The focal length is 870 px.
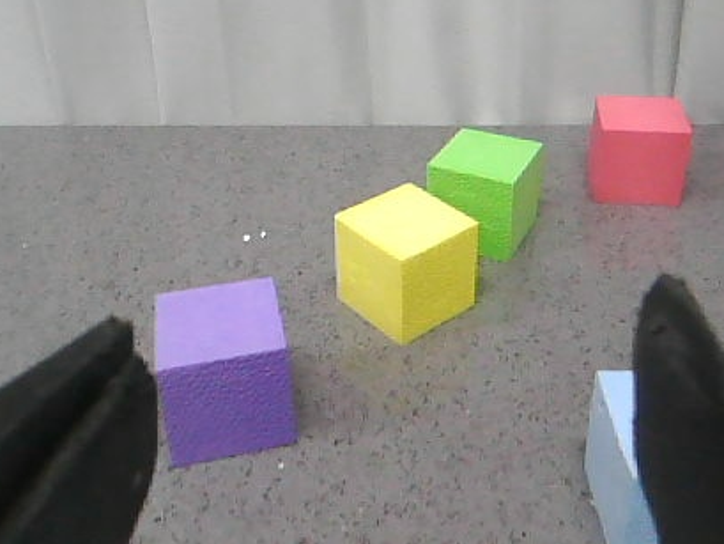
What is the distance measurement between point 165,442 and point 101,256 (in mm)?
191

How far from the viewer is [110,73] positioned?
29.11 inches

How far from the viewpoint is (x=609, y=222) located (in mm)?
603

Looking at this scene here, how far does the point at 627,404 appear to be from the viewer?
1.218ft

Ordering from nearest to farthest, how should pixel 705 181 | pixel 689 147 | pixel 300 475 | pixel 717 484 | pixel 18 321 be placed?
pixel 717 484 < pixel 300 475 < pixel 18 321 < pixel 689 147 < pixel 705 181

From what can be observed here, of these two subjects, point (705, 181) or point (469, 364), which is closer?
point (469, 364)

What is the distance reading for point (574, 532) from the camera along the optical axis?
15.49 inches

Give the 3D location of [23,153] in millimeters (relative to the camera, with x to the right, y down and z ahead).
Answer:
(-275, -98, 724)

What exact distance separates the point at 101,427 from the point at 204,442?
0.346 metres

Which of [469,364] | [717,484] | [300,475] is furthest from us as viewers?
[469,364]

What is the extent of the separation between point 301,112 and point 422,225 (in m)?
0.290

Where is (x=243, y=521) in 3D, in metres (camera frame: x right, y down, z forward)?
(-0.053, 0.111, 0.408)

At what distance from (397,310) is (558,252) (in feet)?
0.472

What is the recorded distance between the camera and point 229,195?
2.147ft

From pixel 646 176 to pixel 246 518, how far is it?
1.203 feet

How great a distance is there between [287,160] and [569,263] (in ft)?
0.829

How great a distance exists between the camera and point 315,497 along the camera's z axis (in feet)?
1.370

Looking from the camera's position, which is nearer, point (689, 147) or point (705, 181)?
point (689, 147)

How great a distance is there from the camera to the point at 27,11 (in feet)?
2.348

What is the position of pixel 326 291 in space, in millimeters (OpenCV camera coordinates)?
(-22, 12, 549)

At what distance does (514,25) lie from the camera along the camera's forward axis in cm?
69.4

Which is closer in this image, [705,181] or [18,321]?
[18,321]

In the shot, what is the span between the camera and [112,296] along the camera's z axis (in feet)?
1.823
